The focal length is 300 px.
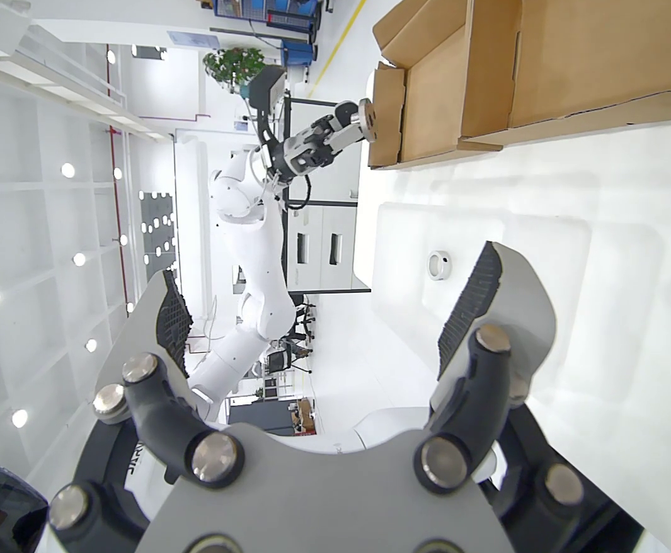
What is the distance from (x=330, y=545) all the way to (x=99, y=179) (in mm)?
6712

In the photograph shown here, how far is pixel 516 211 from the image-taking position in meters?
0.357

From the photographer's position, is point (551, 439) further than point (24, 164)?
No

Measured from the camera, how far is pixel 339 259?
47.89 inches

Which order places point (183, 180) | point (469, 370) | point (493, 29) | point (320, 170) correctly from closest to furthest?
point (469, 370) < point (493, 29) < point (320, 170) < point (183, 180)

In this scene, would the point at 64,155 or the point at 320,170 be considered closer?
the point at 320,170

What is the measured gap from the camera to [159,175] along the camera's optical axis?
5624mm

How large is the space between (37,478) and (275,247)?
5.753 meters

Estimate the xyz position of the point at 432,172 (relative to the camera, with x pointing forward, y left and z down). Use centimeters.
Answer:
(52.7, -16.7, -18.4)

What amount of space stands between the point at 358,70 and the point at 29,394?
5.619 meters

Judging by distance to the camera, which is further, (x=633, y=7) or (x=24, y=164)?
(x=24, y=164)

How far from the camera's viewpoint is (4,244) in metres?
3.361

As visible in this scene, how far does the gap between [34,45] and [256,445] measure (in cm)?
564.1

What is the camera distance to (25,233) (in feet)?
11.976

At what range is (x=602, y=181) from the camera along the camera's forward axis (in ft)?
0.848

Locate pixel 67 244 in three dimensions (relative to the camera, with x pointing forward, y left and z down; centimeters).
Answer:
(437.8, 410.1, -46.3)

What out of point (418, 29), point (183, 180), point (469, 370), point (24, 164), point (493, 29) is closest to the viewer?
point (469, 370)

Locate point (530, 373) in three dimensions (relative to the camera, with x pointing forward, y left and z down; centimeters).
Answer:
(7.5, -4.8, 2.4)

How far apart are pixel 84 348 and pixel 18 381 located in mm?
1260

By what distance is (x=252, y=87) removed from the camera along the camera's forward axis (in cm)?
36.2

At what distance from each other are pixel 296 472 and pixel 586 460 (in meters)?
0.367

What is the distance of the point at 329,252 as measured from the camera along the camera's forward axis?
1.195 m

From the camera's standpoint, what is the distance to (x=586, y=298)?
0.923ft
